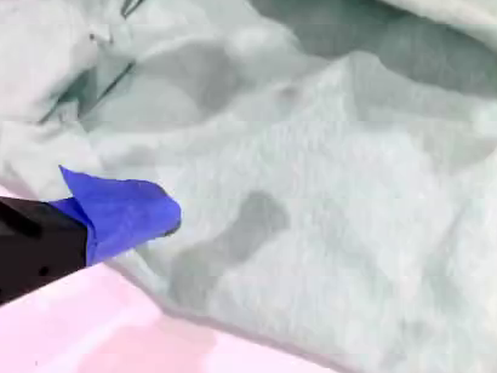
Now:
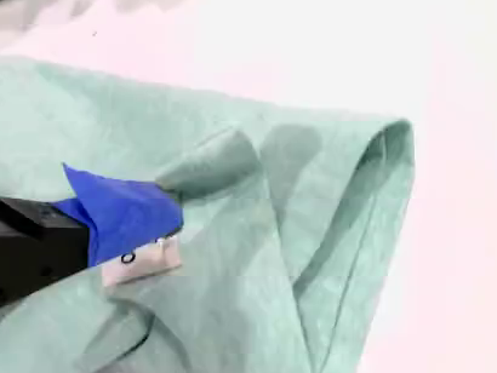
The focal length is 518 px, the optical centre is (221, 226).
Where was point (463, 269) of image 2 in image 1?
out of view
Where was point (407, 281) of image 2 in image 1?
out of view
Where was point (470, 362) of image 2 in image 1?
out of view
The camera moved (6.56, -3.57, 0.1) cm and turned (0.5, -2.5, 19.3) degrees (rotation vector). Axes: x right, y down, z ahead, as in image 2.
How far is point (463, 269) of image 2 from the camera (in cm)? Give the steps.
Match in image 1: out of view, so can't triangulate
Estimated depth ~ 12.0 cm
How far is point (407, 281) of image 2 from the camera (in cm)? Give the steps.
Match in image 1: out of view, so can't triangulate
Estimated depth ~ 12.3 cm
